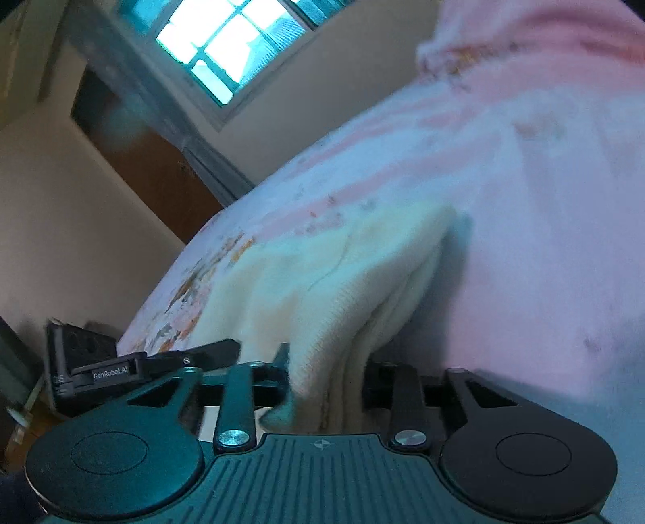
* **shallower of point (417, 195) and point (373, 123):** point (417, 195)
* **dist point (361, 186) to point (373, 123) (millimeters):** 313
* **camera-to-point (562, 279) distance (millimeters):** 106
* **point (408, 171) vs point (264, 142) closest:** point (408, 171)
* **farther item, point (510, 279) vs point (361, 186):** point (361, 186)
